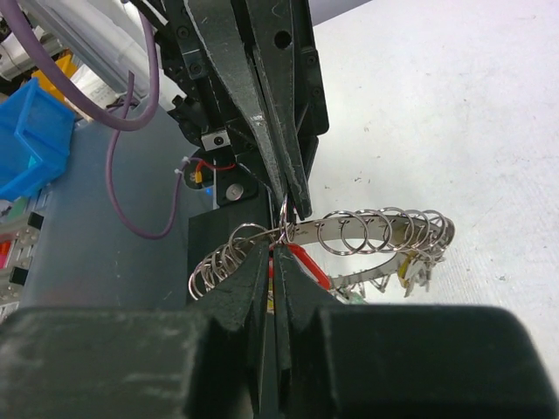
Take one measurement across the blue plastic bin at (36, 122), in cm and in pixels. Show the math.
True span: about 24.8 cm
Edge pixels: (37, 79), (37, 191)
Span in the image = 191 - 79 = 112 px
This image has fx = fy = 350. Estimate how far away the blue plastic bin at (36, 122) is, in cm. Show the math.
Distance from the camera = focal length * true span / span in the image = 350 * 24.8 / 112 = 77.5 cm
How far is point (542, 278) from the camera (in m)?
0.328
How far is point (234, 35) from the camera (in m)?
0.157
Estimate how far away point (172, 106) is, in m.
0.449
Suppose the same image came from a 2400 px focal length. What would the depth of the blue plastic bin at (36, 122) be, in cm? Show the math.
Distance from the camera = focal length * true span / span in the image = 2400 * 24.8 / 112 = 531.4 cm
